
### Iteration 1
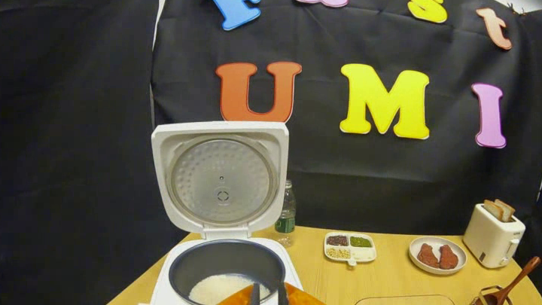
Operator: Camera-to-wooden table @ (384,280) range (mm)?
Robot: 448 mm.
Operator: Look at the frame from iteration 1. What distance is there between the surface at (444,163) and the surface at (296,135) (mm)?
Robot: 569 mm.
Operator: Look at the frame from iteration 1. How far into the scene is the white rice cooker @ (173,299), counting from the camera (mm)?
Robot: 249 mm.

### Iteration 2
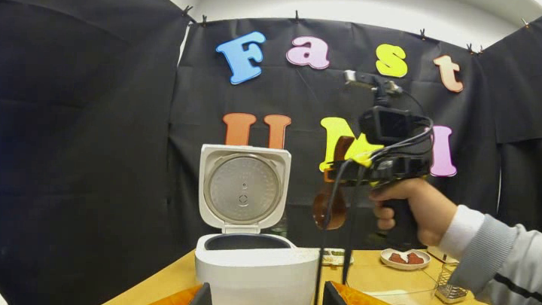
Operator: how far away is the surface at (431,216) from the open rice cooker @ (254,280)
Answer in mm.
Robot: 273 mm.
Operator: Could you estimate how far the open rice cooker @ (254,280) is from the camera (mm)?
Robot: 316 mm.
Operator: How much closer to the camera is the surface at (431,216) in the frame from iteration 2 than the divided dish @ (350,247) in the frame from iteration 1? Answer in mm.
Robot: 374 mm.
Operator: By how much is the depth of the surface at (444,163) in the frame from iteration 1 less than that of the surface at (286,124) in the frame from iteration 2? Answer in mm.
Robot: 362 mm.

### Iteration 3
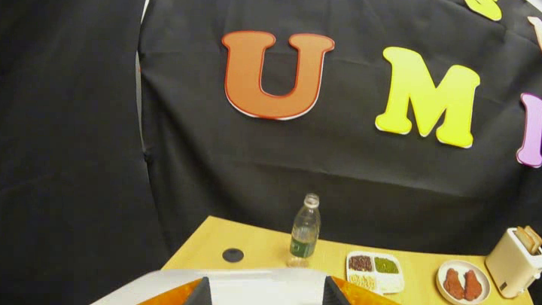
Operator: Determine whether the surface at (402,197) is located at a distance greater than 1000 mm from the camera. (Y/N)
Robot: N.
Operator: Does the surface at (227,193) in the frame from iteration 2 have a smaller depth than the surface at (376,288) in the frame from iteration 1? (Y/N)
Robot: N.

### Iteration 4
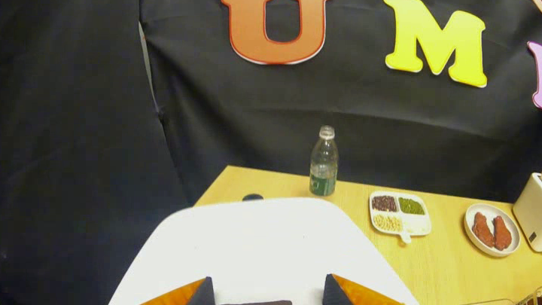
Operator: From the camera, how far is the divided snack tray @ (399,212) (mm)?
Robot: 481 mm.
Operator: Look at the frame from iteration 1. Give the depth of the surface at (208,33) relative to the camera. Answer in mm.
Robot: 827 mm.

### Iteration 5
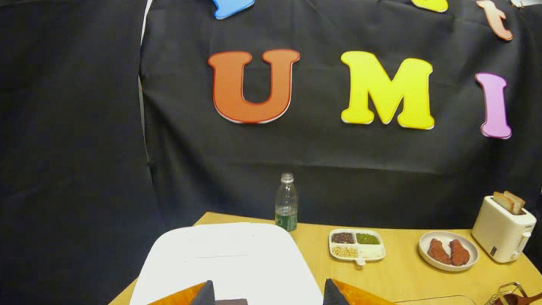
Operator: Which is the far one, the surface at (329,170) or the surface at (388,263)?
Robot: The surface at (329,170).
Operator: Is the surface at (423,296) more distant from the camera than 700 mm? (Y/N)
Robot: N.
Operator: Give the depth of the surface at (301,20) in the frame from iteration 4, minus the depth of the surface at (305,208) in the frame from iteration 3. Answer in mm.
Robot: 90 mm.
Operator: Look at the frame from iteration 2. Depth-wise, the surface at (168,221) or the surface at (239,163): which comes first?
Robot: The surface at (239,163).
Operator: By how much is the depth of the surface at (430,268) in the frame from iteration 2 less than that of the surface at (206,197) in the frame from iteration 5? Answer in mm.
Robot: 280 mm.
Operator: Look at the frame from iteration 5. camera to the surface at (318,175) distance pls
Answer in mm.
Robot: 780 mm.
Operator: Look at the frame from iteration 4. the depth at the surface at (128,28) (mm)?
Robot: 540 mm.
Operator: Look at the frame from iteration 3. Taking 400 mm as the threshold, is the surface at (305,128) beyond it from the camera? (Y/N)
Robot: Y.
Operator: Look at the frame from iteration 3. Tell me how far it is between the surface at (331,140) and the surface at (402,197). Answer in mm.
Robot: 298 mm.
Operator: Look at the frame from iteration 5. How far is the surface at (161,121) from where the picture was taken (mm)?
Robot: 823 mm.
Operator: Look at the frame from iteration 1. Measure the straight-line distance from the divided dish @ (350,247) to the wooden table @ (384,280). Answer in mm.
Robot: 163 mm.
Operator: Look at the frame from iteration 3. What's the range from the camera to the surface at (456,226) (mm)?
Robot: 619 mm.
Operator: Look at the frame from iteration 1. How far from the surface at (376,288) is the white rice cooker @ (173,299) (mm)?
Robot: 432 mm.
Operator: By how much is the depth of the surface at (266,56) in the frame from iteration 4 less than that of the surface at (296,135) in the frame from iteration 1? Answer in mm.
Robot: 210 mm.
